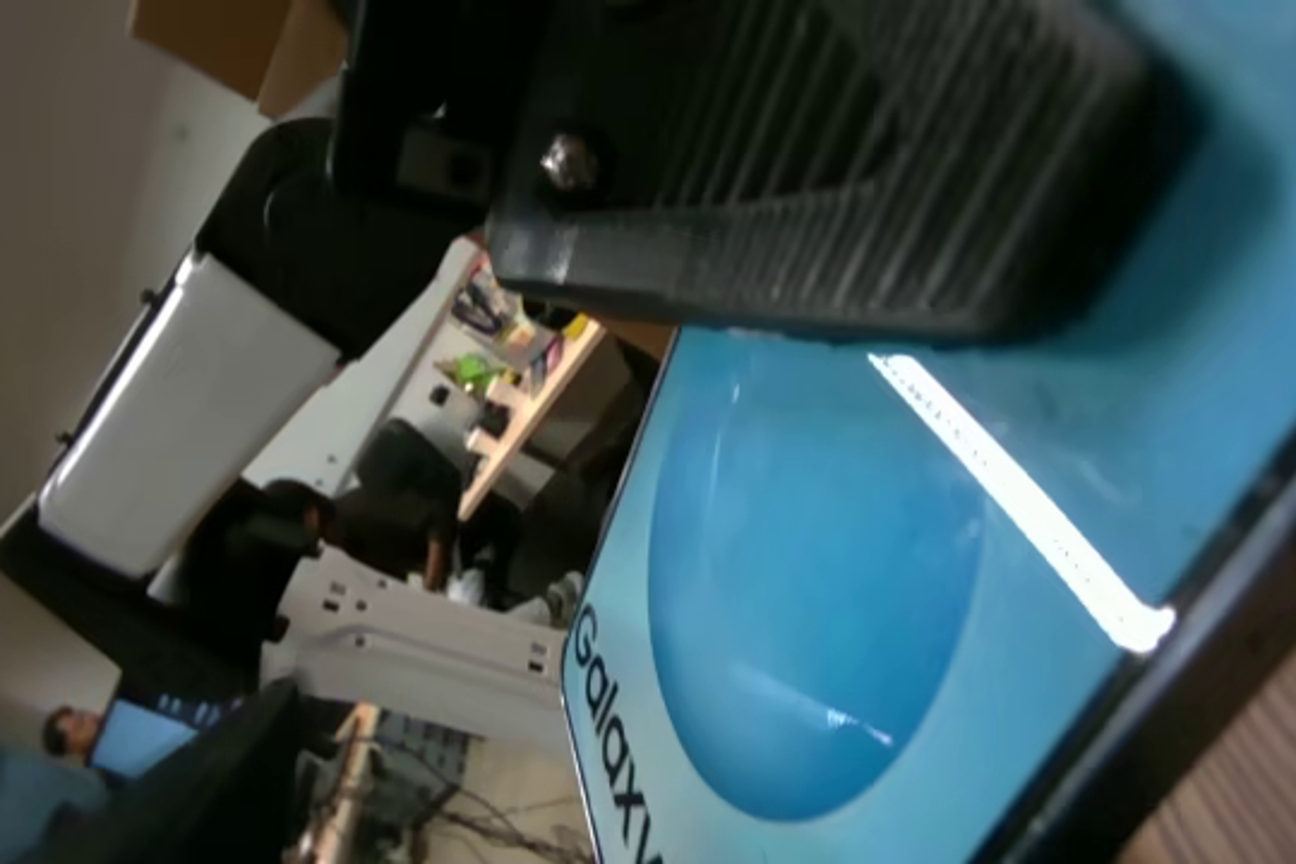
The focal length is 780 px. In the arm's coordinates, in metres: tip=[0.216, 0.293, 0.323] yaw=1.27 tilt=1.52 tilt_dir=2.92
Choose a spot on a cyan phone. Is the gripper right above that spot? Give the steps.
Cyan phone: at (831, 603)
Going straight down, the gripper lands at: (598, 734)
Gap right in the image ≈ 0.041 m
Gap up in the image ≈ -0.018 m, ignoring height (the point only appears above the landing spot because of the viewpoint)
Image right, in the arm's axes = (cos(yaw), sin(yaw)) = (cos(1.27), sin(1.27)) = (0.296, 0.955)
Image up, in the arm's axes = (-sin(yaw), cos(yaw)) = (-0.955, 0.296)
Move = gap right × image right + gap up × image up = 0.041 × (0.296, 0.955) + (-0.018) × (-0.955, 0.296) = (0.029, 0.034) m
Target = tip + move = (0.216, 0.293) + (0.029, 0.034) = (0.245, 0.327) m
Length of the move = √(0.029² + 0.034²) = 0.045 m
Lined up (within 0.02 m)? 0.045 ≥ 0.02, so no
